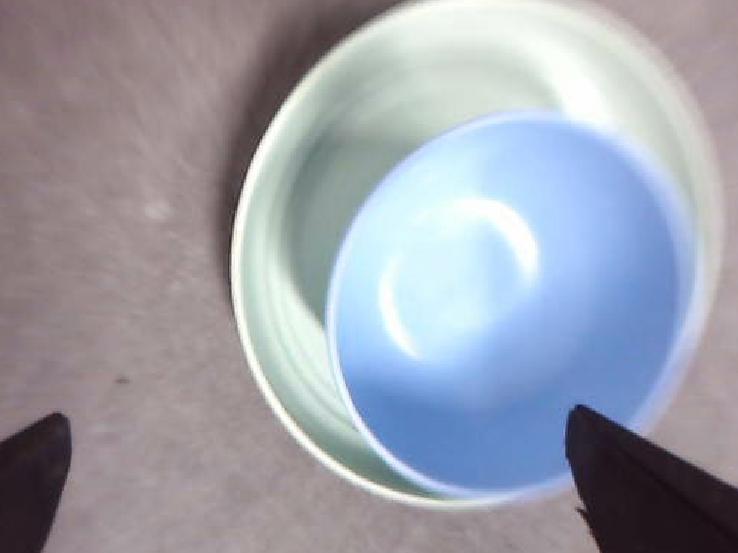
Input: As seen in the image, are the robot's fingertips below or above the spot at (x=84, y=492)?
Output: In the image, the robot's fingertips are above the spot at (x=84, y=492).
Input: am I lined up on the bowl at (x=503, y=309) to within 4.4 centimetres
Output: nope
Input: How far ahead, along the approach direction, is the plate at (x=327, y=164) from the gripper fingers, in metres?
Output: Along where the gripper points, the separation between its tips and the plate at (x=327, y=164) is 0.16 metres.
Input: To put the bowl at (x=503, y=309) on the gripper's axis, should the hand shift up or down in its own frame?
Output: To aim directly at the bowl at (x=503, y=309), the end effector must shift, in its own frame, down.
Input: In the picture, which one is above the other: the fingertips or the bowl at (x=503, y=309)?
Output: The bowl at (x=503, y=309) appears above the fingertips in the picture.
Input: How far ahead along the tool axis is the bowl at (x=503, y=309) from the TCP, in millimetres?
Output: Along where the gripper points, the separation between its tips and the bowl at (x=503, y=309) is 154 millimetres.
